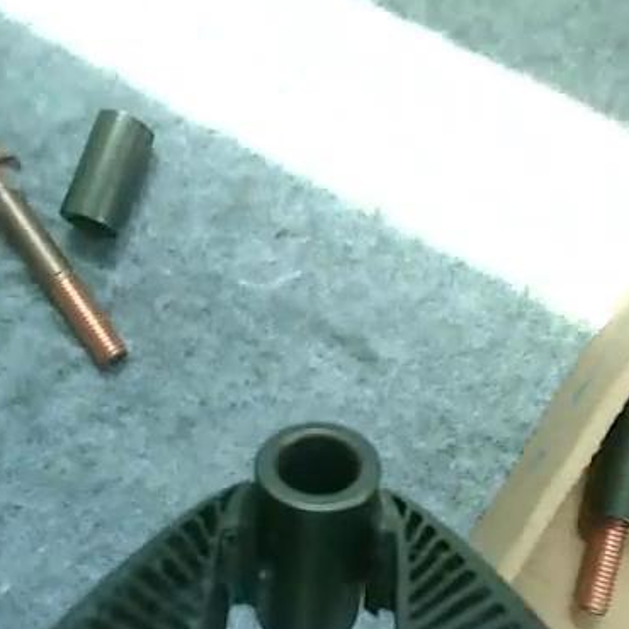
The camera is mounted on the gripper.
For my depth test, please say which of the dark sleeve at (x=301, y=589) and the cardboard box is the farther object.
I think the cardboard box.
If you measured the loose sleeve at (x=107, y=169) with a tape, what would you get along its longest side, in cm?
Probably 3.6 cm.
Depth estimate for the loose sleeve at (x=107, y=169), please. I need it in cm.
About 22.6 cm.
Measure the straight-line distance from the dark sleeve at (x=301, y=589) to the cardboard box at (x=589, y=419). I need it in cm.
About 9.9 cm apart.
